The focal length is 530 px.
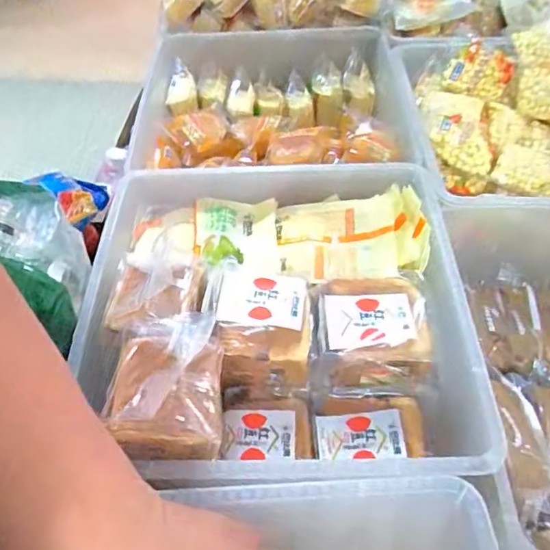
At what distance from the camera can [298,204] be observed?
533 mm

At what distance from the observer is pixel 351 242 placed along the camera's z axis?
1.623 feet

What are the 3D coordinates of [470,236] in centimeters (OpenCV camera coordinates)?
(18.7, -3.7, 51.1)

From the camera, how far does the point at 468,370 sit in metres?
0.380

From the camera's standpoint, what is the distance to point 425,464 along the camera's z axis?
336mm

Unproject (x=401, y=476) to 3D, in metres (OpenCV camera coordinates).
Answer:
(0.079, 0.125, 0.333)

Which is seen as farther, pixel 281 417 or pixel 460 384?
pixel 281 417

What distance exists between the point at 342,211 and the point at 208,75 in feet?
1.160

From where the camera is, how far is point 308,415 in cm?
44.3

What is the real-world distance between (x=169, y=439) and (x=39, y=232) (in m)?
0.193

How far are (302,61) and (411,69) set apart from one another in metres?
0.151

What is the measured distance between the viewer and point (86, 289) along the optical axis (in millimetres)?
454

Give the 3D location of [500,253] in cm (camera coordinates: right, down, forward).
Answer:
(22.1, -2.1, 52.4)

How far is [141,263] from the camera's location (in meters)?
0.464

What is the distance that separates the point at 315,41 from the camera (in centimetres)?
72.6

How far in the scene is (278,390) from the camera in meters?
0.443

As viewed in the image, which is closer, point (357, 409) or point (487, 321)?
point (357, 409)

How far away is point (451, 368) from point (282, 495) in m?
0.154

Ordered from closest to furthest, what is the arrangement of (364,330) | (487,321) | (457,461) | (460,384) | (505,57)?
(457,461) < (460,384) < (364,330) < (487,321) < (505,57)

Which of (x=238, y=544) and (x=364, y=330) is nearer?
(x=238, y=544)

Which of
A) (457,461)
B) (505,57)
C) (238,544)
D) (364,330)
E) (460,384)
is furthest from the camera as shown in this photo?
(505,57)

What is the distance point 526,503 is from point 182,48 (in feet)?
2.199

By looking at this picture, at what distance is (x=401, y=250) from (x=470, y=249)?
0.298ft
